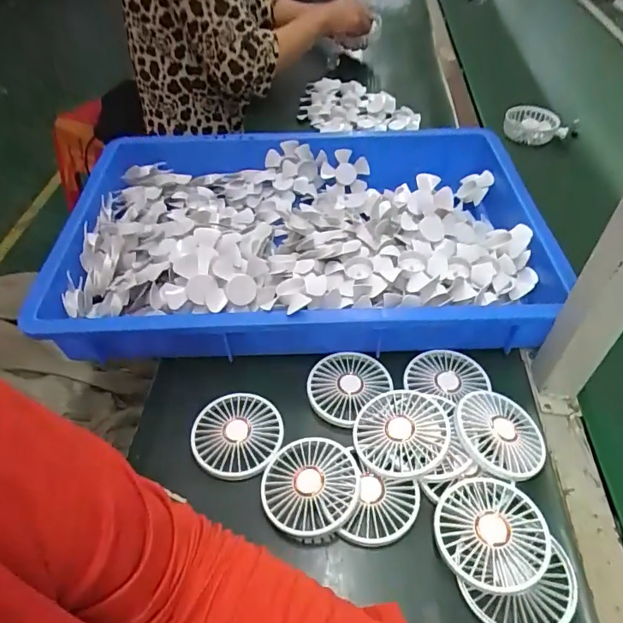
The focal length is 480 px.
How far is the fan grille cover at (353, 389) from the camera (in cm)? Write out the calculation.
Opposite edges: (317, 415), (377, 360)
Physical span ≈ 8.8 cm
Span in the image = √((377 - 317)² + (415 - 360)²) = 81 px
Distance from the camera = focal length × physical span / span in the image = 480 × 8.8 / 81 = 52.1 cm
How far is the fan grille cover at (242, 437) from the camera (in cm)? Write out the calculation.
Opposite edges: (190, 436), (283, 436)
Physical span ≈ 9.3 cm
Span in the image = 283 - 190 = 93 px
Distance from the camera = focal length × physical span / span in the image = 480 × 9.3 / 93 = 48.0 cm
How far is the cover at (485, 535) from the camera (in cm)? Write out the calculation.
Opposite edges: (434, 535), (550, 535)
Physical span ≈ 9.6 cm
Span in the image = 550 - 434 = 116 px
Distance from the camera = focal length × physical span / span in the image = 480 × 9.6 / 116 = 39.7 cm
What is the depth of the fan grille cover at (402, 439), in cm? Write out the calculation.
Opposite edges: (352, 434), (450, 434)
Physical span ≈ 9.2 cm
Span in the image = 450 - 352 = 98 px
Distance from the camera = focal length × physical span / span in the image = 480 × 9.2 / 98 = 45.1 cm
